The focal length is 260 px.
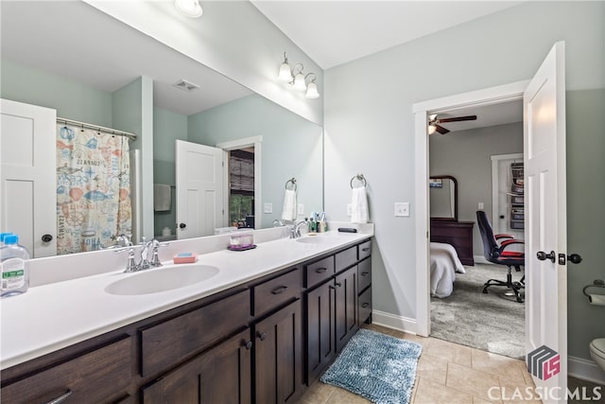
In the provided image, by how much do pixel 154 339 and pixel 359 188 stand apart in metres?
2.00

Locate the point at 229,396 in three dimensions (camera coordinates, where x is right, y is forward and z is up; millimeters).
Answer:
(-285, 1013, -759)

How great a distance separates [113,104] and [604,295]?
2905 mm

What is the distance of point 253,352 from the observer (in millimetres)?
1117

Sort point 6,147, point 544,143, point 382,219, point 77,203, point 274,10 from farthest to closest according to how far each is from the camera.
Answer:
point 382,219
point 274,10
point 544,143
point 77,203
point 6,147

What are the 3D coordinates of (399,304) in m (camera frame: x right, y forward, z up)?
(0.87, 2.32, -0.91)

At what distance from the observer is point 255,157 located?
1.97m

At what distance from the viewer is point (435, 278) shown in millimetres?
2969

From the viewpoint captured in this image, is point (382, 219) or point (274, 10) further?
point (382, 219)

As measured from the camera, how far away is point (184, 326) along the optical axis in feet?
2.81

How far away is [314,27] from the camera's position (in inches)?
82.7

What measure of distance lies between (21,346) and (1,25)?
1.06 metres

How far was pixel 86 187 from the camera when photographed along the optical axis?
3.57 feet

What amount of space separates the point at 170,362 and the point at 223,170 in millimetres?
1149

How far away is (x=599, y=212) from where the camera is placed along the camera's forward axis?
162 cm

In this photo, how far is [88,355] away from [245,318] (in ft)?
1.77

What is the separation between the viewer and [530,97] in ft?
5.53

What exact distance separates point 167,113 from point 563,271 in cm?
214

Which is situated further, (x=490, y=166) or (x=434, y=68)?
(x=490, y=166)

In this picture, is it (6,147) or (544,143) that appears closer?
(6,147)

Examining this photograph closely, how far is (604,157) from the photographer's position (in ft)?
5.28

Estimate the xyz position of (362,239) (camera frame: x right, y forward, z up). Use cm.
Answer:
(51, 220, -32)

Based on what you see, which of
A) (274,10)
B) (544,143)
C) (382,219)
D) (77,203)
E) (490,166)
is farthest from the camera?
(490,166)
